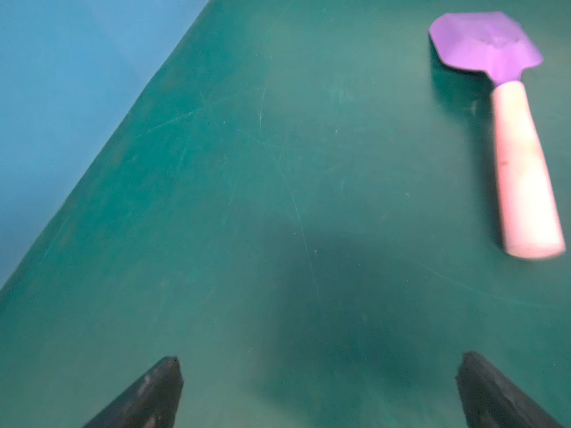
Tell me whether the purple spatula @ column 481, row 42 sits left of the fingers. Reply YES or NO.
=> NO
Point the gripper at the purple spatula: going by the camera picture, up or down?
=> up
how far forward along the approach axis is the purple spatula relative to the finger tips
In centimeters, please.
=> 17.6 cm
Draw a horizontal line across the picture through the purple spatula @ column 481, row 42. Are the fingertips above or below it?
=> below
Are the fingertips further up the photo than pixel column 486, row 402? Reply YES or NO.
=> YES
